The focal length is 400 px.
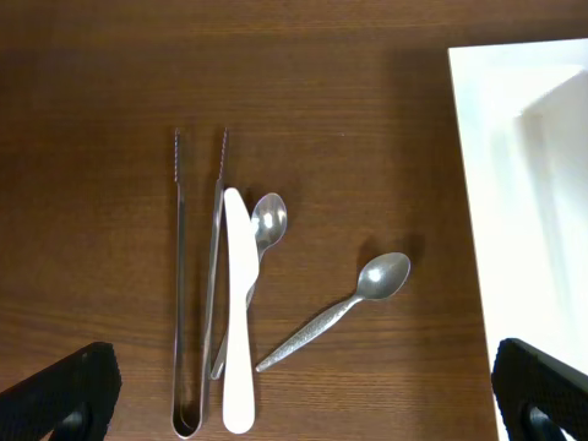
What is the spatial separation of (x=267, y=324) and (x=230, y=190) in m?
0.105

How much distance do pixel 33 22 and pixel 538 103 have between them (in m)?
0.453

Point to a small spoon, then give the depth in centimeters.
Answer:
(338, 310), 28.8 centimeters

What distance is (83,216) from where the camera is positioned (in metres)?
0.330

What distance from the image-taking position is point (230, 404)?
280 millimetres

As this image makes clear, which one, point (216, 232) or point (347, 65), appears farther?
point (347, 65)

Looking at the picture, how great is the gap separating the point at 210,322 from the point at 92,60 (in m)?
0.262

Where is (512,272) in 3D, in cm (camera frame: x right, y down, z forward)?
(15.8, 3.8, 28.1)

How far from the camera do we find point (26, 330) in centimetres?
31.3

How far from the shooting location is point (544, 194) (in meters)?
0.291

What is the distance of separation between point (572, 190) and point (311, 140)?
0.196 metres

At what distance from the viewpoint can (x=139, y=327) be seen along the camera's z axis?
30.3 cm

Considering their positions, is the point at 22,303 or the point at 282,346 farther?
the point at 22,303

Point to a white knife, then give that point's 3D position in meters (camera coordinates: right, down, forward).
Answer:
(237, 320), at (-0.042, 0.073, 0.293)

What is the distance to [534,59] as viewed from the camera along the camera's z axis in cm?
26.5

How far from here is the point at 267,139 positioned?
0.328 m

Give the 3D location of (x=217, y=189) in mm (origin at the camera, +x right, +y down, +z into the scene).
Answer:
(-61, -25, 320)

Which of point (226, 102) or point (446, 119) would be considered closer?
point (446, 119)

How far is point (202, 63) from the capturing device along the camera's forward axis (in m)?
0.353
